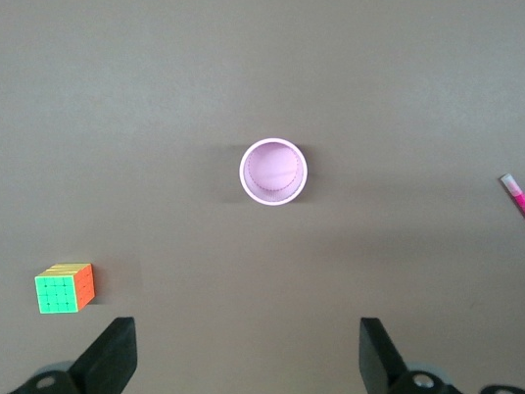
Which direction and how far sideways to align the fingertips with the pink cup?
right by 1.1 centimetres
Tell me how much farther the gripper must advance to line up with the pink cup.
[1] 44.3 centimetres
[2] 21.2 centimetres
[1] 44.3 centimetres
